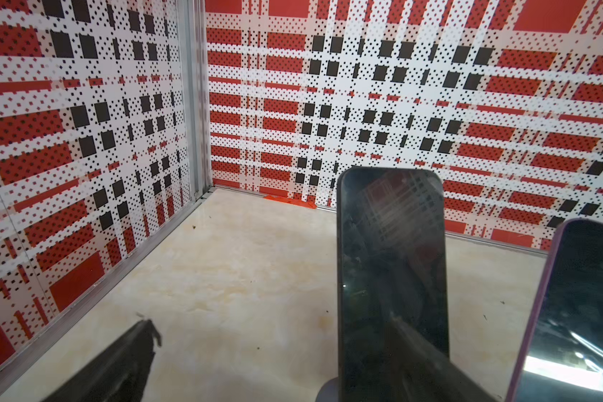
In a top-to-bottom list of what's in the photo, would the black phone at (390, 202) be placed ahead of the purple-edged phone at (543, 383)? yes
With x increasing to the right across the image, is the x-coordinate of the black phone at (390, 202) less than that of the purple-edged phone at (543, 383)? yes
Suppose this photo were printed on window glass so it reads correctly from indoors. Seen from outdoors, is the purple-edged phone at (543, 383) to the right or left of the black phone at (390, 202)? left
